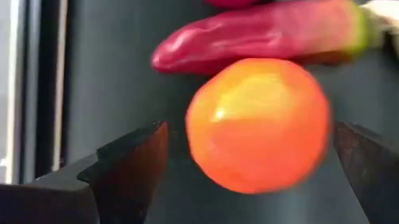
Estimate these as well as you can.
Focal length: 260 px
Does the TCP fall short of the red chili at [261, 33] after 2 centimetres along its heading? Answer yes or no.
Yes.
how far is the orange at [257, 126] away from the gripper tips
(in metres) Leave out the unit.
0.003
